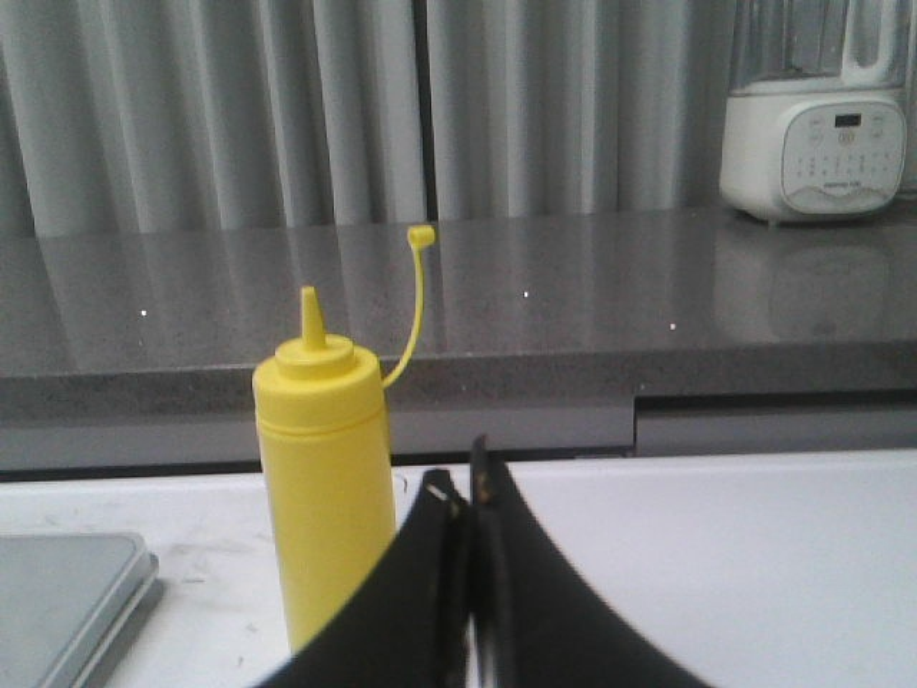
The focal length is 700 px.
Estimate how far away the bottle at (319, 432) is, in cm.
33.2
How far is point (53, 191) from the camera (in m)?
1.149
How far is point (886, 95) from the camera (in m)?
0.851
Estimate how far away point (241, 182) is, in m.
1.146
